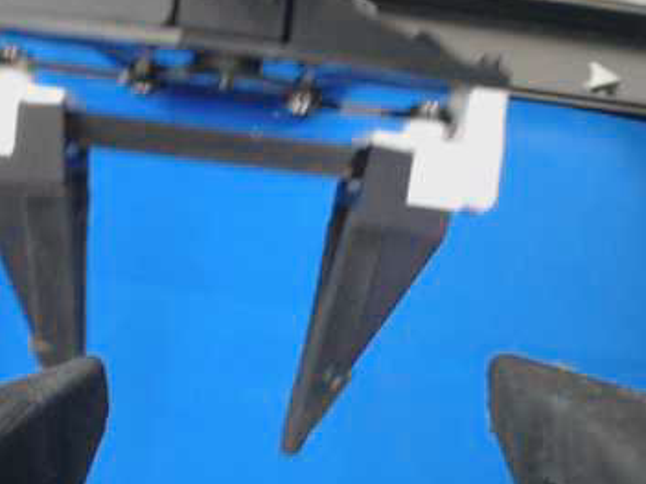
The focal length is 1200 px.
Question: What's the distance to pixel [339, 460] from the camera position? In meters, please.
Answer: 0.520

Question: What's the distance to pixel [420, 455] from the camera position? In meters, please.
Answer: 0.532

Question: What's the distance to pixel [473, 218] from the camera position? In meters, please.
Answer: 0.686

